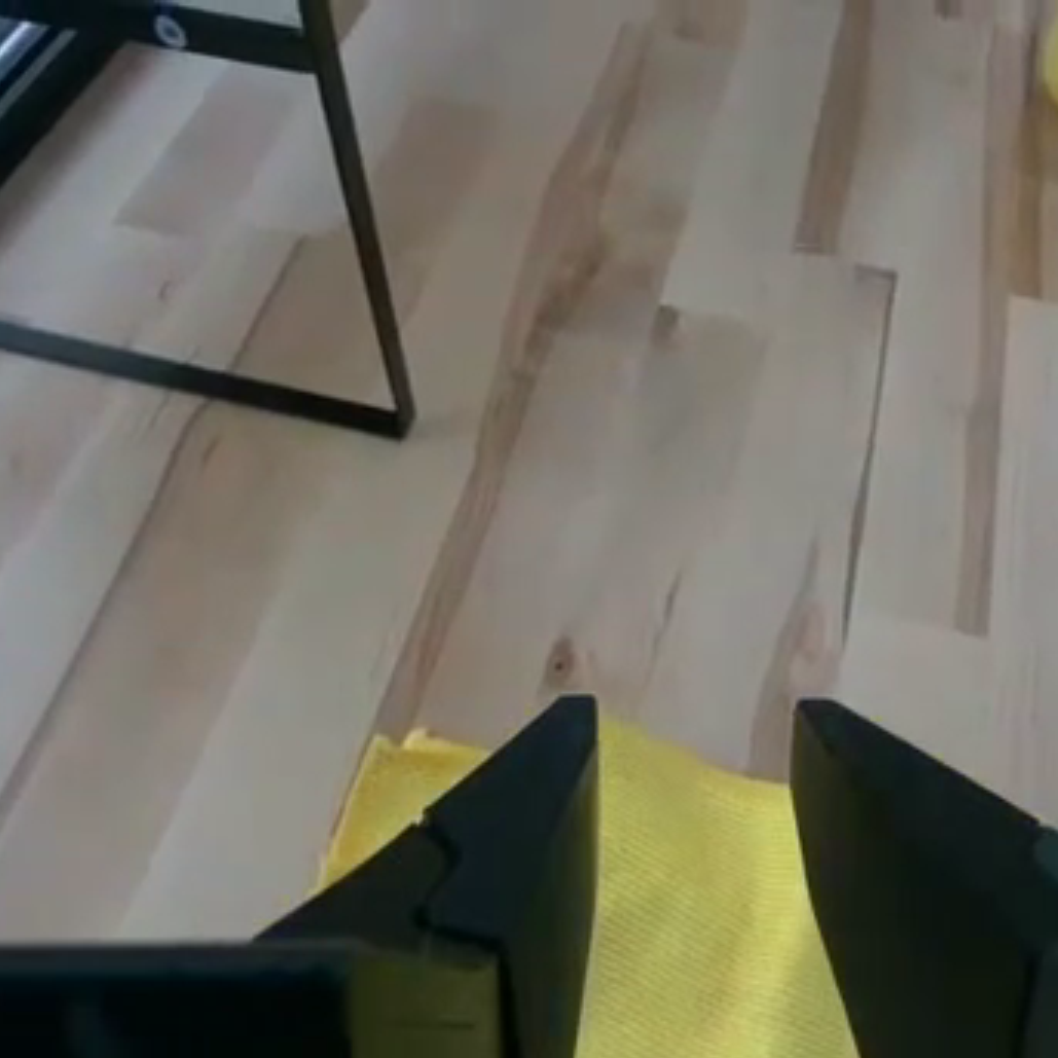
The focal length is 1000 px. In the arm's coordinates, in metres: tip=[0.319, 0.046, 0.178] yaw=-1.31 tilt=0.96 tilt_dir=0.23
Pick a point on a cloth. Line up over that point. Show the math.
Cloth: pixel (710, 1031)
Spot straight below the gripper: (623, 1027)
Error right in the picture ≈ 0.022 m
Error up in the picture ≈ -0.001 m
Picture right, in the arm's axes = (cos(yaw), sin(yaw)) = (cos(-1.31), sin(-1.31)) = (0.258, -0.966)
Picture up, in the arm's axes = (-sin(yaw), cos(yaw)) = (0.966, 0.258)
Move = error right · picture right + error up · picture up = 0.022 · (0.258, -0.966) + (-0.001) · (0.966, 0.258) = (0.005, -0.022) m
Goal = tip + move = (0.319, 0.046) + (0.005, -0.022) = (0.324, 0.024) m
Length of the move = √(0.005² + (-0.022)²) = 0.023 m
Already lined up (within 0.02 m)? 0.023 ≥ 0.02, so no
